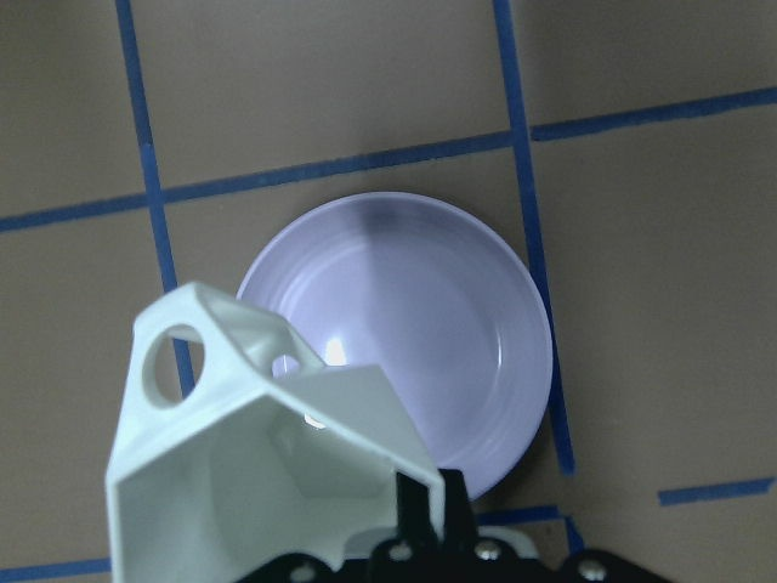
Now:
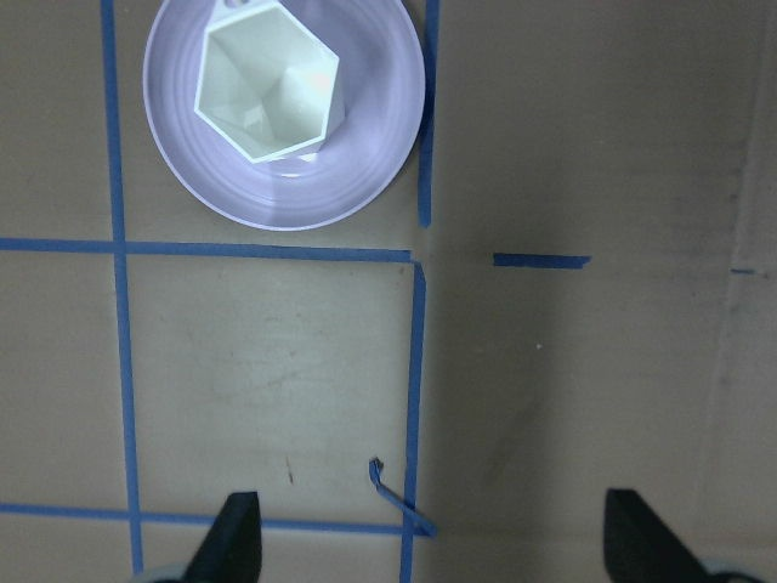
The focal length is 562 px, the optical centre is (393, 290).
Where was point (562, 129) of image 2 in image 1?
[712, 339]
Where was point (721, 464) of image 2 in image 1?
out of view
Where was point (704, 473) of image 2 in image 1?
out of view
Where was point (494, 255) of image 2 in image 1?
[659, 494]
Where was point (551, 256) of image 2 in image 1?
[728, 485]
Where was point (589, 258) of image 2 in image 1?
[772, 479]
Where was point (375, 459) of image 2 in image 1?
out of view
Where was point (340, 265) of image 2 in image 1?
hidden
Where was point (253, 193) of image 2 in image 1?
hidden
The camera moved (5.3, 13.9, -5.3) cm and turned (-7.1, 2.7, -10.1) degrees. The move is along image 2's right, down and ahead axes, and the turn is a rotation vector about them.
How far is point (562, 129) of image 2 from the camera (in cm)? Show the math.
Match in image 1: (712, 339)
Lens distortion: small
With the camera's turn undone = (712, 339) rotated by (7.1, -2.7, 10.1) degrees = (668, 320)
Parallax in y = 320 - 129 = 191 px
Pixels from centre = 320 - 290 = 30 px
Depth = (focal length * move down - pixels from centre * move ahead) / parallax = (562 * 13.9 - 30 * (-5.3)) / 191 = (7811.8 - (-159)) / 191 = 7970.8 / 191 = 41.7 cm
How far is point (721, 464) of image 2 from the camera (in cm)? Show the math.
Match in image 1: out of view, so can't triangulate
Depth ~ 46.2 cm
